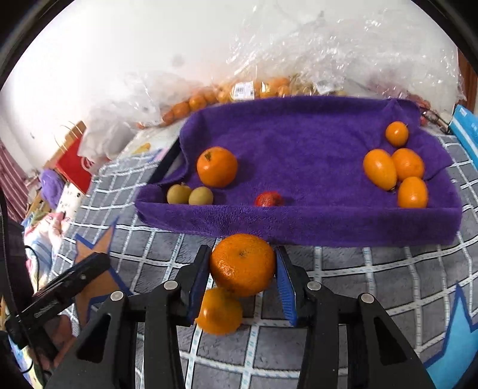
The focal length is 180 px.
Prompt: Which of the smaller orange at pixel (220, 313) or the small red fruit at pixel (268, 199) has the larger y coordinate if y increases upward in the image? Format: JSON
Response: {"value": "the small red fruit"}

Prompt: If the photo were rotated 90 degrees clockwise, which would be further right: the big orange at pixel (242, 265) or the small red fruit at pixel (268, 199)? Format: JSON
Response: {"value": "the small red fruit"}

